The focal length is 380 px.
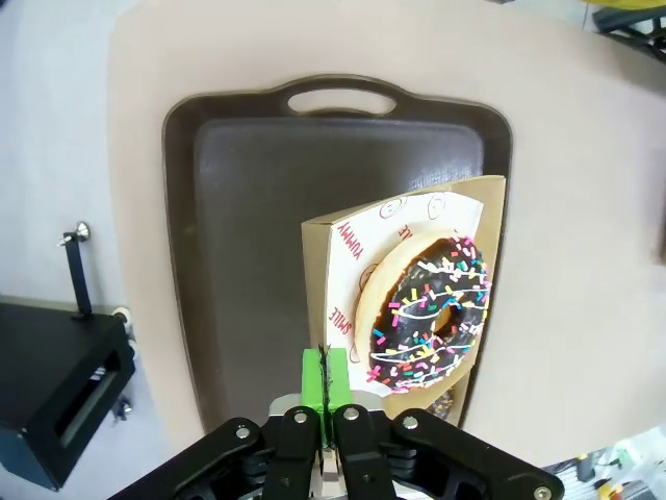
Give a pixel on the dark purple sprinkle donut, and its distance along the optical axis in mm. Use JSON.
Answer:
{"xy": [412, 333], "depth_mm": 171}

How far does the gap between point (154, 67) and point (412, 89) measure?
0.735 ft

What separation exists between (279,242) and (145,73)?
19.6cm

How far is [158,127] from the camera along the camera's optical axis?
293 millimetres

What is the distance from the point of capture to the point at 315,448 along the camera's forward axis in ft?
0.29

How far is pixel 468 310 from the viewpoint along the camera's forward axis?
0.18m

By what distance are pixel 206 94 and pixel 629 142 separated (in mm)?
422

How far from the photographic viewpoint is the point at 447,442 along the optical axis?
87 mm

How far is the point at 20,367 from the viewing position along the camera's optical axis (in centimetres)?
82.8

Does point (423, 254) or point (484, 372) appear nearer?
point (423, 254)

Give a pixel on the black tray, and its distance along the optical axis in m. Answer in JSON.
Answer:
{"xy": [239, 229], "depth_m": 0.321}

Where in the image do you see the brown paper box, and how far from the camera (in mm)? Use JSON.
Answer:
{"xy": [315, 281], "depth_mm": 157}

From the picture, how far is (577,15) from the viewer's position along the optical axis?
0.27 meters

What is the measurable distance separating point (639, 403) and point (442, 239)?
0.58 metres

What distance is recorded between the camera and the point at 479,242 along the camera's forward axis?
0.20 m

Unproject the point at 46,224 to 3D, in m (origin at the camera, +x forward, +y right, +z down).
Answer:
(1.110, -1.063, -0.111)

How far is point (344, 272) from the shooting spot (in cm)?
15.6

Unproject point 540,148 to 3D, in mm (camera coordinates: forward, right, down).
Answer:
(307, 196, -100)

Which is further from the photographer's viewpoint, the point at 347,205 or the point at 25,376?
the point at 25,376

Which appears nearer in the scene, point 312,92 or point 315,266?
point 315,266
